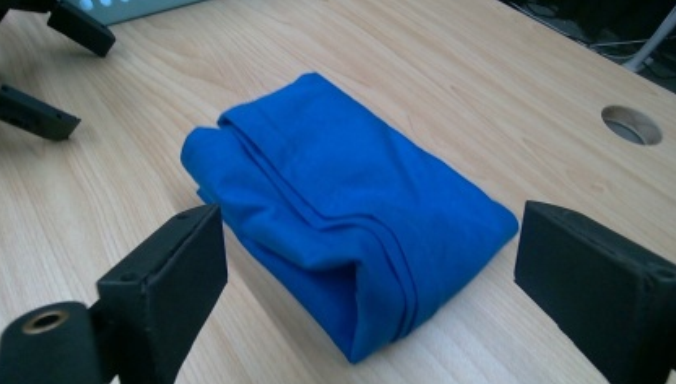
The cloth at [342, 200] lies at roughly 19.1 centimeters from the camera.
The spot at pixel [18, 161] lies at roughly 22.1 centimeters from the camera.
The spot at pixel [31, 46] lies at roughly 28.7 centimeters from the camera.
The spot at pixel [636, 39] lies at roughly 170.8 centimeters from the camera.
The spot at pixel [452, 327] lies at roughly 18.8 centimeters from the camera.
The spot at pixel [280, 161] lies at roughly 19.5 centimeters from the camera.
